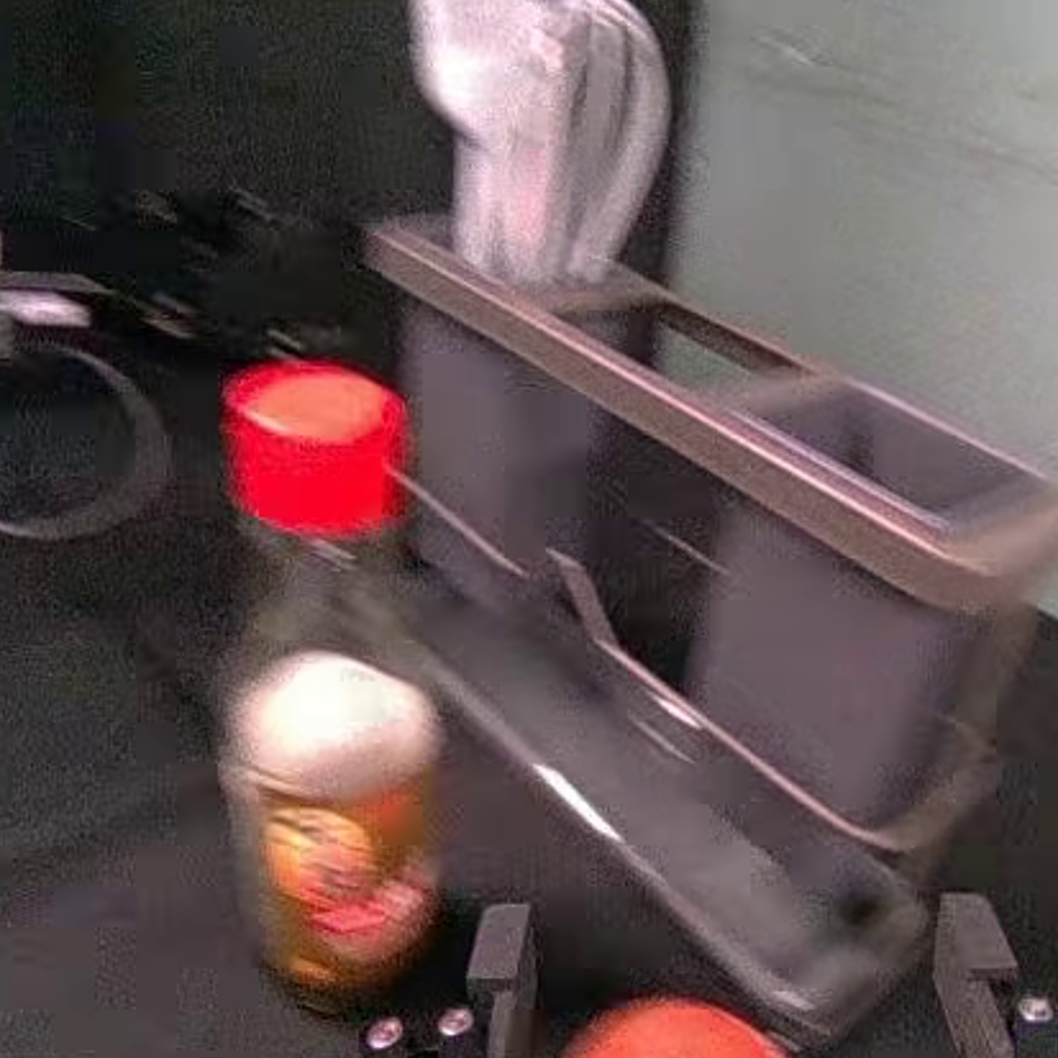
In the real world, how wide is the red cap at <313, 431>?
Approximately 3.3 centimeters.
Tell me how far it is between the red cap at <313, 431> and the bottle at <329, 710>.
Approximately 6.3 centimeters.
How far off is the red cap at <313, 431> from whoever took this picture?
Approximately 19.1 centimeters.
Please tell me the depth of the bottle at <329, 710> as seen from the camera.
Approximately 21.8 centimeters.
